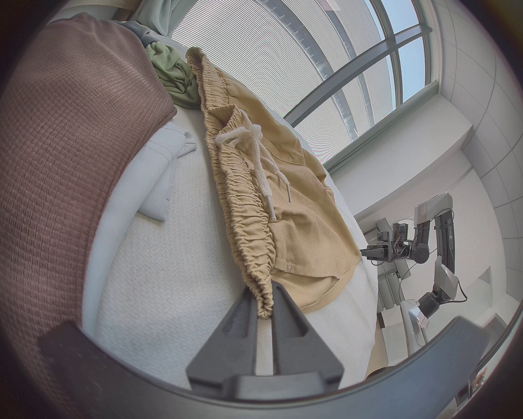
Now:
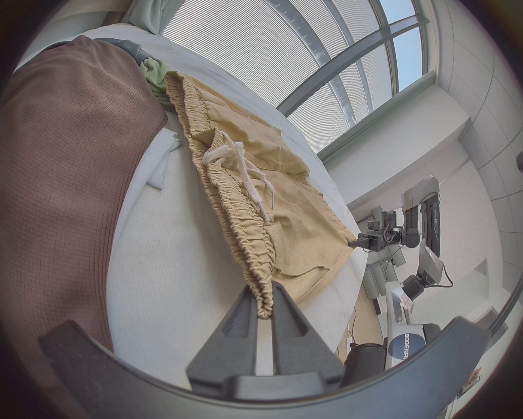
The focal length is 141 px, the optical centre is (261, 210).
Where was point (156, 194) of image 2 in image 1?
[156, 231]
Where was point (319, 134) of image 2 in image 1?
[322, 147]
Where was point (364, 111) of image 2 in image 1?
[365, 122]
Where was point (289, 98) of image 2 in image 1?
[293, 111]
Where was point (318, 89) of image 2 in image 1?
[321, 102]
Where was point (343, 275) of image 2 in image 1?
[369, 299]
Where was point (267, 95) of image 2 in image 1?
[271, 106]
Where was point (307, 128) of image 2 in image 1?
[311, 141]
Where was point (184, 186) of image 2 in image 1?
[201, 213]
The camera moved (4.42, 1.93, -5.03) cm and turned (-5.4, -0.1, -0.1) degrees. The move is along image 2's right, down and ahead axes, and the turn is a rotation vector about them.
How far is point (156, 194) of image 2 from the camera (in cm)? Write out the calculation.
In image 1: (156, 231)
Lens distortion: too large to triangulate
Estimated depth ≈ 11.2 cm
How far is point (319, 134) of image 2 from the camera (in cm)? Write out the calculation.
In image 1: (322, 147)
Lens distortion: too large to triangulate
Estimated depth ≈ 166.3 cm
